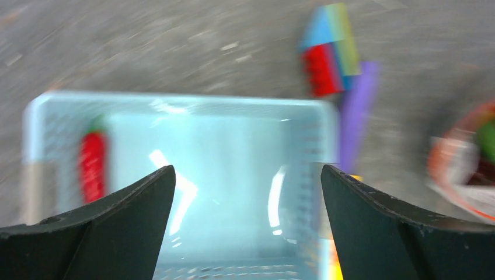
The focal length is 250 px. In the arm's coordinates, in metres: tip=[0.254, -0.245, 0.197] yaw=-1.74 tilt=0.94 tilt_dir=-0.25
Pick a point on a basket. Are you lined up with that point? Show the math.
Basket: pixel (241, 144)
Going straight down, the gripper lands at: (234, 162)
Gap right in the picture ≈ 0.009 m
Gap up in the picture ≈ 0.024 m
Picture right, in the arm's axes = (cos(yaw), sin(yaw)) = (cos(-1.74), sin(-1.74)) = (-0.168, -0.986)
Picture up, in the arm's axes = (-sin(yaw), cos(yaw)) = (0.986, -0.168)
Move = gap right · picture right + gap up · picture up = 0.009 · (-0.168, -0.986) + 0.024 · (0.986, -0.168) = (0.022, -0.013) m
Target = tip + move = (0.254, -0.245) + (0.022, -0.013) = (0.276, -0.258) m
Distance to move = √(0.022² + (-0.013)²) = 0.026 m
Lined up (within 0.02 m)? 0.026 ≥ 0.02, so no
